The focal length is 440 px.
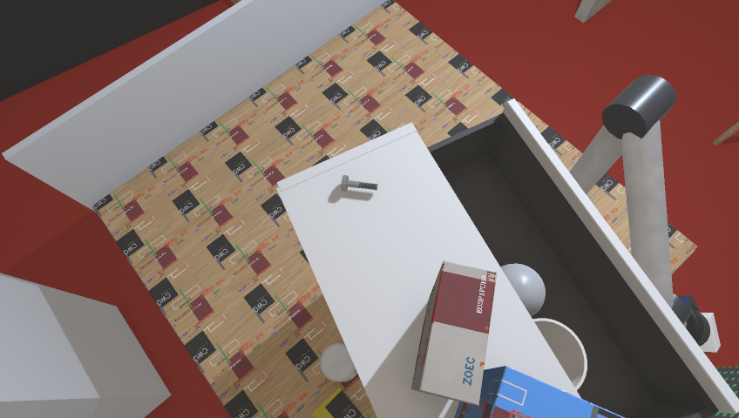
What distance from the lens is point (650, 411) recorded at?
53.3 centimetres

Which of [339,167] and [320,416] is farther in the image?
[320,416]

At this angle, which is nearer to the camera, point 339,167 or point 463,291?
point 463,291

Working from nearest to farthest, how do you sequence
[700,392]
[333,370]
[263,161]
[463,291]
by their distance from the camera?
[463,291] < [700,392] < [333,370] < [263,161]

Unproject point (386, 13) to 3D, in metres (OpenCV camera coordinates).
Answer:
(0.053, -0.615, 1.385)

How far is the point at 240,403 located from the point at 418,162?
0.746m

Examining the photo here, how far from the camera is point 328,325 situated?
1035 millimetres

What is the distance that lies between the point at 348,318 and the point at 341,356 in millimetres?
464

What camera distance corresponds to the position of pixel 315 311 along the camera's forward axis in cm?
104.9

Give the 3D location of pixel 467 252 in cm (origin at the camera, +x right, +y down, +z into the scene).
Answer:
(11.0, 5.0, 49.5)

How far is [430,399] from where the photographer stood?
441mm

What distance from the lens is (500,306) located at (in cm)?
47.1

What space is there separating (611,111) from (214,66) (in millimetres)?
932

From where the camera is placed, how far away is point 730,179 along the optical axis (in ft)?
6.599

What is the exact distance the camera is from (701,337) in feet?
2.264

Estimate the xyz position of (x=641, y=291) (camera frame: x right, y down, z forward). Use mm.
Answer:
(304, 92, 492)

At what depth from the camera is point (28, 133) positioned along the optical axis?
231.8 cm

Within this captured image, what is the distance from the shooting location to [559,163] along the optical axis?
0.548m

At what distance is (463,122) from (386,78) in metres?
0.262

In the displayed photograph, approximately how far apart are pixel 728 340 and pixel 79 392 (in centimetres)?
232.9

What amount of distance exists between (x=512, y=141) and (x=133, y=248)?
0.983 meters

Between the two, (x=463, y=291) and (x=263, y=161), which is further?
(x=263, y=161)

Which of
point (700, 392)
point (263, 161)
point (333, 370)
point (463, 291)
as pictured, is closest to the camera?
point (463, 291)
